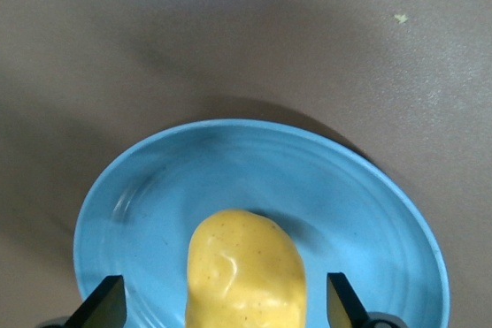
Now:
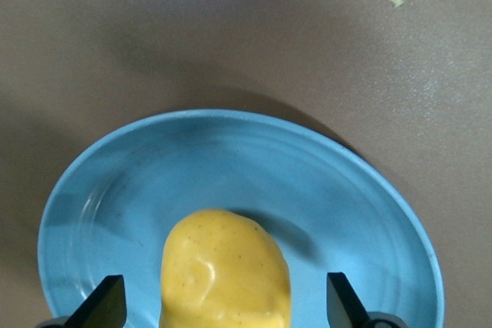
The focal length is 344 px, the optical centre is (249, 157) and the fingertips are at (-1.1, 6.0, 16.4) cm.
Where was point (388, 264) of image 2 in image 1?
[396, 261]
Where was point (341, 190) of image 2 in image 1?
[351, 191]
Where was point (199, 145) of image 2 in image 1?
[220, 151]
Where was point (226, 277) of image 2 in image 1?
[247, 271]
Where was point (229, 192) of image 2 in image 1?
[249, 193]
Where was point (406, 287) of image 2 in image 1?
[414, 283]
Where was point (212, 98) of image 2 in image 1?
[231, 108]
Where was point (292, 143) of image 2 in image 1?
[305, 149]
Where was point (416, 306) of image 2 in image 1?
[424, 300]
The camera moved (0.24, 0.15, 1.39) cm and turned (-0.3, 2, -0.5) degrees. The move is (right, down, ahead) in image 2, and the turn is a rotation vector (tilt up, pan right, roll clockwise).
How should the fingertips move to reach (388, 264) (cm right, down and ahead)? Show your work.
In image 1: (396, 261)
Lens distortion: small
Corrected for the turn = (396, 261) rotated by (0.3, -2, 0.5) degrees = (381, 259)
Parallax in x = 381 − 388 = -7 px, too small to triangulate
Depth ≈ 16.1 cm
Right of the camera = (x − centre x) × depth / focal length = (388 − 249) × 16.1 / 344 = 6.5 cm
Down from the camera = (y − centre y) × depth / focal length = (264 − 157) × 16.1 / 344 = 5.0 cm
Offset = (right, down, depth) − fingertips = (6.5, 5.0, 16.1) − (-1.1, 6.0, 16.4) = (7.6, -1.0, -0.3) cm
Would the fingertips close on that exact spot? no
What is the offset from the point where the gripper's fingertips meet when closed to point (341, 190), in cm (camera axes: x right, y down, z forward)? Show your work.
In image 1: (351, 191)
Lens distortion: small
Corrected for the turn = (351, 191) rotated by (0.3, -2, 0.5) degrees = (338, 190)
Parallax in x = 338 − 341 = -3 px, too small to triangulate
Depth ≈ 15.3 cm
Right of the camera = (x − centre x) × depth / focal length = (341 − 249) × 15.3 / 344 = 4.1 cm
Down from the camera = (y − centre y) × depth / focal length = (190 − 157) × 15.3 / 344 = 1.5 cm
Offset = (right, down, depth) − fingertips = (4.1, 1.5, 15.3) − (-1.1, 6.0, 16.4) = (5.2, -4.5, -1.1) cm
Would the fingertips close on that exact spot? no
